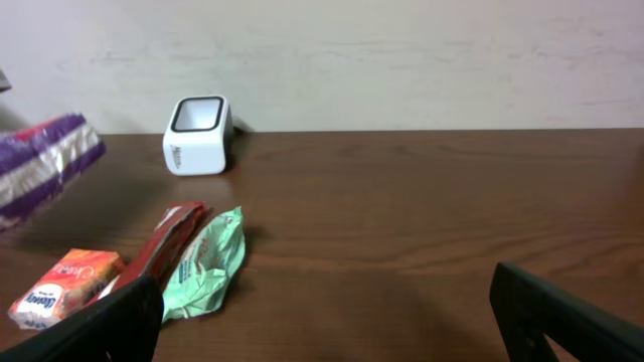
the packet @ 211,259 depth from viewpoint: 288 mm.
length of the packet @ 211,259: 107 mm.
